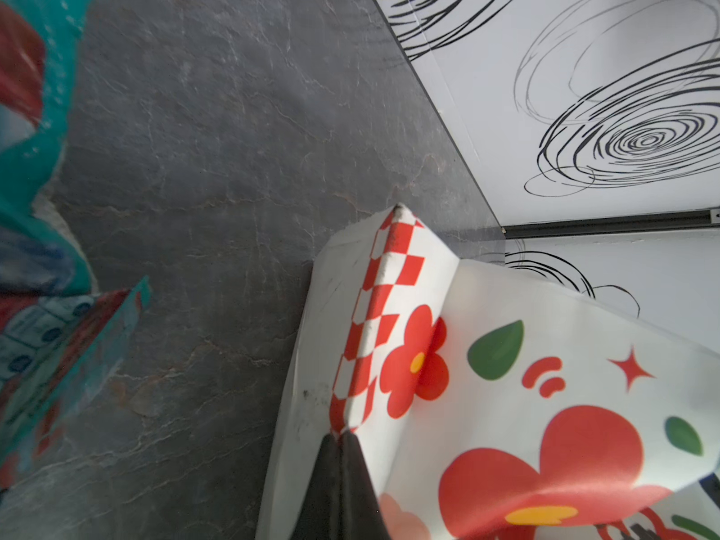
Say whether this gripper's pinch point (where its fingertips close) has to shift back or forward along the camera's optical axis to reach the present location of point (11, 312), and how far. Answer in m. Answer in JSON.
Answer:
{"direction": "back", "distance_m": 0.028}

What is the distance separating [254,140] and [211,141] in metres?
0.026

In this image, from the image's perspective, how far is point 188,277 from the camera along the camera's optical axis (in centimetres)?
13.2

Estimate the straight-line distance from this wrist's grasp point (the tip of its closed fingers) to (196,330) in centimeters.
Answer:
8.4

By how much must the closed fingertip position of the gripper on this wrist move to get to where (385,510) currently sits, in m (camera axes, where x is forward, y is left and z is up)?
(0.030, -0.016, -0.041)

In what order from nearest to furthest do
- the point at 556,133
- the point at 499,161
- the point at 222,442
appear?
the point at 222,442, the point at 556,133, the point at 499,161

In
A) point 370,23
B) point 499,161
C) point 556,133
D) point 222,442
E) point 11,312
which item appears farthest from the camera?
point 499,161

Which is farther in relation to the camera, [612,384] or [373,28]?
[373,28]

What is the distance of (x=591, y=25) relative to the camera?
0.338m

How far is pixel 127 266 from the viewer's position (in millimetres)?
112

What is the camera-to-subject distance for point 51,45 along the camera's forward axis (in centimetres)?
6.4

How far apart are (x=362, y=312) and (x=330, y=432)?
3.7 centimetres

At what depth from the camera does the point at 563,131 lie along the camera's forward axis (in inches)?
19.46

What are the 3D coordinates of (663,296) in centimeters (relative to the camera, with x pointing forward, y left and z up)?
(70.1, -65.7, -5.5)

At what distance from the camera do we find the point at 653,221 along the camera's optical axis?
0.718 m

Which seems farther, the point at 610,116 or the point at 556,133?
the point at 556,133

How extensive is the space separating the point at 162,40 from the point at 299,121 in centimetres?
8.1

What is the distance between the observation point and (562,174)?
0.604 meters

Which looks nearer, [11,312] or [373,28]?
[11,312]

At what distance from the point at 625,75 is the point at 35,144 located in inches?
21.70

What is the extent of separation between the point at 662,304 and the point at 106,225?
95.8cm

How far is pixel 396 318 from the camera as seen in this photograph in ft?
0.381

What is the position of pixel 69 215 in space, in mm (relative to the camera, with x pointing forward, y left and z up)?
(98, 101, 18)

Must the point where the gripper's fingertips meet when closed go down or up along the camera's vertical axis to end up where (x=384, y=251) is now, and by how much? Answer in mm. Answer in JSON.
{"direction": "up", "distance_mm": 58}

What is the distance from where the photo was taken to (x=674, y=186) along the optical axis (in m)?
0.606

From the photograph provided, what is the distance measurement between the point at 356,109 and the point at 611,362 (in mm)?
223

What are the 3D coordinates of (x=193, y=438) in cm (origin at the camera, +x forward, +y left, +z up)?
(13.3, 7.7, -7.3)
